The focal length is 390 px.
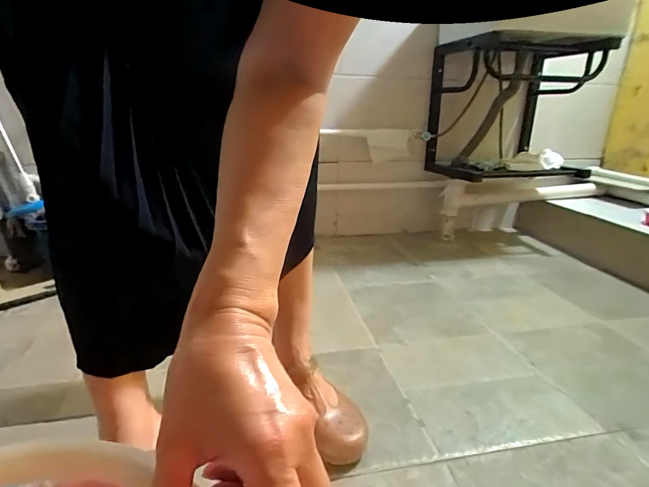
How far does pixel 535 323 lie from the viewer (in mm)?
1003

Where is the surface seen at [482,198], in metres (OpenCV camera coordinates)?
(0.560, -0.160, 1.363)

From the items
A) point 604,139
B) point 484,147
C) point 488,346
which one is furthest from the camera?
point 604,139

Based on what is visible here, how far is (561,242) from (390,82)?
32.56 inches

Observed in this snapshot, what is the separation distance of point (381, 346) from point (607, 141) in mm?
1330

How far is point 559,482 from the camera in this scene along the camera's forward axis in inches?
21.91

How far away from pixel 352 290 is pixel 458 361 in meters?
0.373

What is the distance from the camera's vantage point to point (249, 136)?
0.285 meters

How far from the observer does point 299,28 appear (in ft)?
0.952

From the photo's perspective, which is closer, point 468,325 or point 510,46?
point 468,325

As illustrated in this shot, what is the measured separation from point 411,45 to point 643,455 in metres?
1.270

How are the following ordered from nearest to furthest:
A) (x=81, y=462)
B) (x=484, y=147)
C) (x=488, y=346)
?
(x=81, y=462) → (x=488, y=346) → (x=484, y=147)

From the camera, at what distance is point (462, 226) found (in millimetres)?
1680

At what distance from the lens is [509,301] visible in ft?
3.783

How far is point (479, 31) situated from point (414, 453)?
1.060m

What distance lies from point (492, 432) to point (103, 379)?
0.585 metres

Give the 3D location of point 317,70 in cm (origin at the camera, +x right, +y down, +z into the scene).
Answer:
(-0.6, -13.5, 30.1)

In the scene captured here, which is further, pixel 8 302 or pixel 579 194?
pixel 579 194

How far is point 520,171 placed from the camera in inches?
50.77

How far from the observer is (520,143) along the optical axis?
143.1cm

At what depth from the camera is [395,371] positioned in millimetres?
785

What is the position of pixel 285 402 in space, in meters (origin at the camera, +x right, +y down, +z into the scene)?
(-0.021, 0.084, 0.203)
